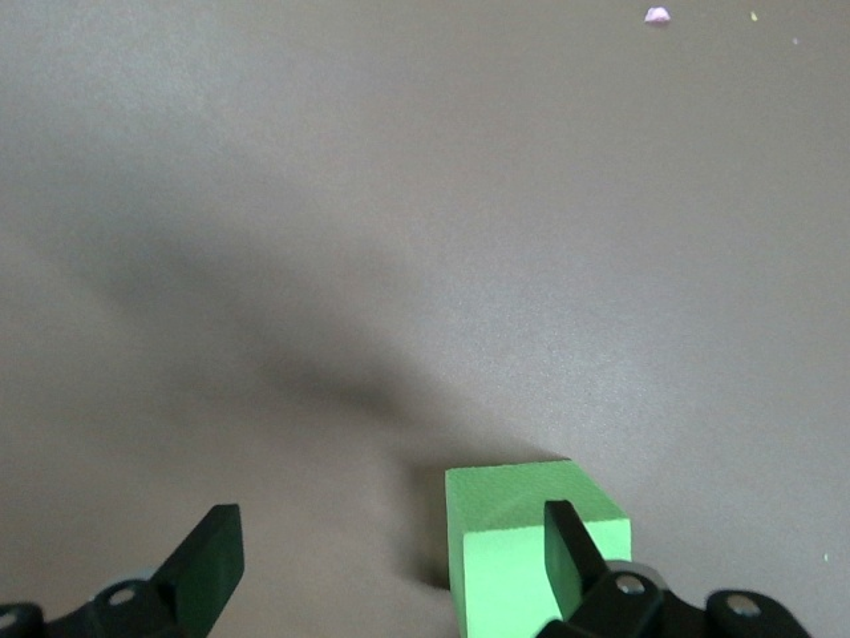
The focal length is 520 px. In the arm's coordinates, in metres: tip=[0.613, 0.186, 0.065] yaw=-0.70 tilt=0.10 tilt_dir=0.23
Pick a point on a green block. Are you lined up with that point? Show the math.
Green block: pixel (523, 550)
Where the gripper would land: (394, 448)
Error right in the image ≈ 0.044 m
Error up in the image ≈ -0.020 m
Image right, in the arm's axes = (cos(yaw), sin(yaw)) = (cos(-0.70), sin(-0.70)) = (0.765, -0.644)
Image up, in the arm's axes = (-sin(yaw), cos(yaw)) = (0.644, 0.765)
Move = error right · image right + error up · image up = 0.044 · (0.765, -0.644) + (-0.020) · (0.644, 0.765) = (0.021, -0.044) m
New position = tip + move = (0.613, 0.186) + (0.021, -0.044) = (0.634, 0.142) m
Distance to move = √(0.021² + (-0.044)²) = 0.049 m
Lined up (within 0.02 m)? 0.049 ≥ 0.02, so no
